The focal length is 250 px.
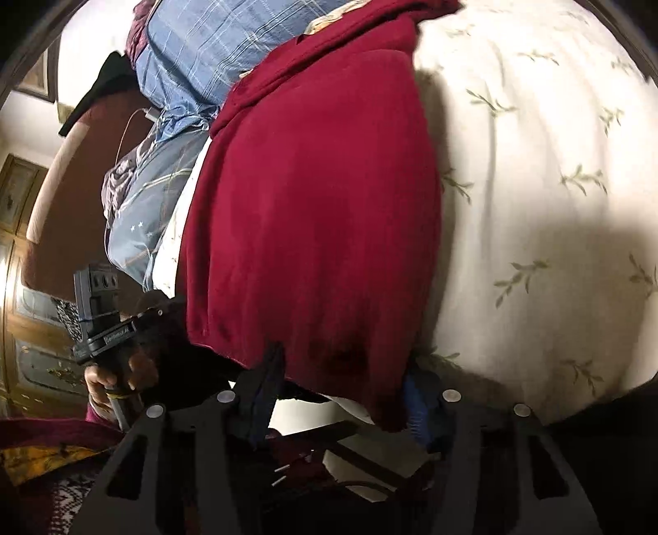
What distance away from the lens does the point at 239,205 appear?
0.599 ft

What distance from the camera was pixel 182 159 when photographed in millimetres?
512

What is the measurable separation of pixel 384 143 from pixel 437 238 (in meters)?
0.047

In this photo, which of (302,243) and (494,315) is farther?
(302,243)

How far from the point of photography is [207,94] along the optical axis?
476 mm

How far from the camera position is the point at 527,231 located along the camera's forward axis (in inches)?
2.78

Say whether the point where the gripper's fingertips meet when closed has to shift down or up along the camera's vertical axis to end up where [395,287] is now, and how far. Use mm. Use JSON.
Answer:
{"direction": "up", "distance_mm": 32}

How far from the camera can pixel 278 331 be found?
0.443 feet

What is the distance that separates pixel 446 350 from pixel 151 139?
0.854 metres

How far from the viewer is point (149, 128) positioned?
587 millimetres

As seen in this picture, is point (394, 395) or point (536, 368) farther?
point (394, 395)

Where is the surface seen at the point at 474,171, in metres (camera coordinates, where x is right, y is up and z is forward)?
(0.059, 0.042, 0.084)

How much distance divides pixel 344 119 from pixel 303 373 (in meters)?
0.138

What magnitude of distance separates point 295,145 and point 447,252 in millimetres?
113

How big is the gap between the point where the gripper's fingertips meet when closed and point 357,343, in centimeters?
2.4

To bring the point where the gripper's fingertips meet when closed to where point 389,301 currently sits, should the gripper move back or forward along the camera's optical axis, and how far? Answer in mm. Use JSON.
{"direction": "back", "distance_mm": 33}

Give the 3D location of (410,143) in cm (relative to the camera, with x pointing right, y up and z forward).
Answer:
(3.3, 5.4, 9.0)

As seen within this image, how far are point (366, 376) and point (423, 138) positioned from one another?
0.107 m

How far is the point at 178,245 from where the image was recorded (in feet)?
1.115

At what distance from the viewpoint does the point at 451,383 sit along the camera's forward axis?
9.1cm

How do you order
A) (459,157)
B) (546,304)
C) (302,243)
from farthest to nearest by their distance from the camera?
(302,243)
(459,157)
(546,304)

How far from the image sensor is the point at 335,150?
12.0 centimetres

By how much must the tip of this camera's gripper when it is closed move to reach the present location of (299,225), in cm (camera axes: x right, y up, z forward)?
(-1.8, 6.3, 0.2)

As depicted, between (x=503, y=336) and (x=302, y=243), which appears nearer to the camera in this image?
(x=503, y=336)

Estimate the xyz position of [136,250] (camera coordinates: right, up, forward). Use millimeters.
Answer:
(-453, 60, 454)

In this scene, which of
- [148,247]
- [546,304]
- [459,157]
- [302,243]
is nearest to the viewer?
[546,304]

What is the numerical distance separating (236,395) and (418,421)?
64 millimetres
